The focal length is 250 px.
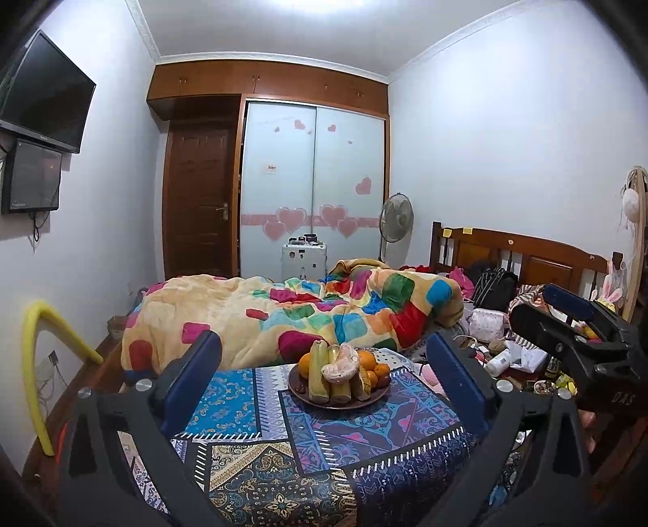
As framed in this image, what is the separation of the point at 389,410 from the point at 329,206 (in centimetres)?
216.7

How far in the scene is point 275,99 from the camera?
1.993m

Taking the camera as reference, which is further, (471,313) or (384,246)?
(384,246)

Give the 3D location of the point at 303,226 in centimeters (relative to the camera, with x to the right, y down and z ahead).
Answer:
(-19.8, -32.7, 235.1)

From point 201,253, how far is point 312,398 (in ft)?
8.837

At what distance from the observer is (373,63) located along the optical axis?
196.7 centimetres

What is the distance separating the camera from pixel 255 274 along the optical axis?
2285mm

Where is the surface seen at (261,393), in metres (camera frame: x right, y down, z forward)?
(-0.120, 0.250, 0.416)

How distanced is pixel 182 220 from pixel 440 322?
8.985 feet

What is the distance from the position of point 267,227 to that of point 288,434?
2.087m

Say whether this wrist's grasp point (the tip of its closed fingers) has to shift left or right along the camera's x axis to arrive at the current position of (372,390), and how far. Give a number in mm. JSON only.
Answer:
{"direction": "right", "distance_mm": 89}

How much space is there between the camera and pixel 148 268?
2.212 meters

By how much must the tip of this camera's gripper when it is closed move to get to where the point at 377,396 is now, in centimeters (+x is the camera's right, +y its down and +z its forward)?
(9.2, 20.0, 24.9)

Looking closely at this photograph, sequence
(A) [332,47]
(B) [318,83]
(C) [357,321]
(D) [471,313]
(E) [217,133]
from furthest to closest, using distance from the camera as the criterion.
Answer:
1. (E) [217,133]
2. (B) [318,83]
3. (A) [332,47]
4. (D) [471,313]
5. (C) [357,321]

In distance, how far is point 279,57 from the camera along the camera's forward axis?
186.1 centimetres

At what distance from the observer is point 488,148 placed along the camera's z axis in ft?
4.147

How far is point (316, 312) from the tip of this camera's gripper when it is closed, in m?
0.793

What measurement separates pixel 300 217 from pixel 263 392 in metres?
2.027

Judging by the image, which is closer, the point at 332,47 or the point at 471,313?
the point at 471,313

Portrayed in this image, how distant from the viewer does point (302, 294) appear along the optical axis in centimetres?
122.7

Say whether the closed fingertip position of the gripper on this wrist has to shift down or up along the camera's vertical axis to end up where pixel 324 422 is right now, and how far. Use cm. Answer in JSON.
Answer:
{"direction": "down", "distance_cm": 22.6}

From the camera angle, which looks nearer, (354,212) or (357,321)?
(357,321)

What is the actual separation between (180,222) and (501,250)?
10.036 feet

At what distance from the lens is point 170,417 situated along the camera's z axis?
0.203ft

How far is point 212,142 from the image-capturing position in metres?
2.444

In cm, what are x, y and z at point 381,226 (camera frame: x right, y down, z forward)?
(46.6, -28.2, 199.3)

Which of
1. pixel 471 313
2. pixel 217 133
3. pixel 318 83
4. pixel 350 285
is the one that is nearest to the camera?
pixel 471 313
